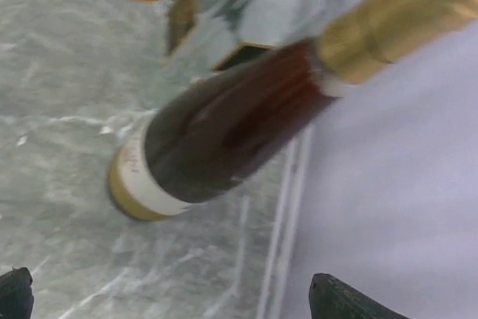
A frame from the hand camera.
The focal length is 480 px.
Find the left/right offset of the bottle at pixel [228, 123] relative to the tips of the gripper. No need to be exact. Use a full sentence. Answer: To be in line with the bottle at pixel [228, 123], the fingertips should slide 3 centimetres right.
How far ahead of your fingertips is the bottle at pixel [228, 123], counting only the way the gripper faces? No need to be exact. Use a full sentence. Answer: Ignoring sideways offset, the bottle at pixel [228, 123] is ahead of the fingertips along the tool axis by 12 centimetres.
